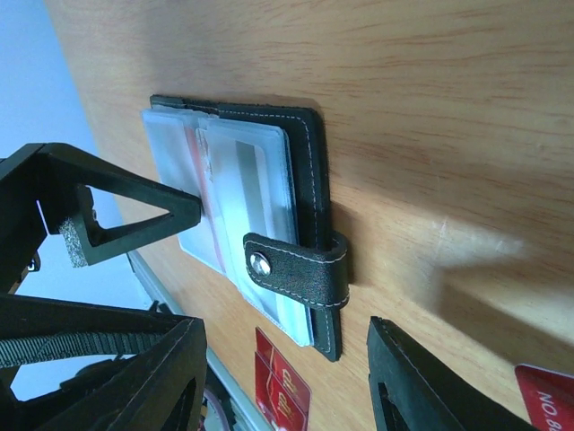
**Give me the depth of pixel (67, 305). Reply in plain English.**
The range from the camera to pixel (67, 305) is 9.7 centimeters.

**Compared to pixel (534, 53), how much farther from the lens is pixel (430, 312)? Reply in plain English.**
Relative to pixel (534, 53), pixel (430, 312) is further back by 4.0 centimeters.

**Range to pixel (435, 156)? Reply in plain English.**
Measured from the camera, pixel (435, 156) is 7.9 centimeters away.

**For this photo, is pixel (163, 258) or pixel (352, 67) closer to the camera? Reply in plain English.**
Out of pixel (163, 258) and pixel (352, 67), closest to the camera is pixel (352, 67).

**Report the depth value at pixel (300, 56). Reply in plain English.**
The camera is separated from pixel (300, 56) by 10.3 centimeters.

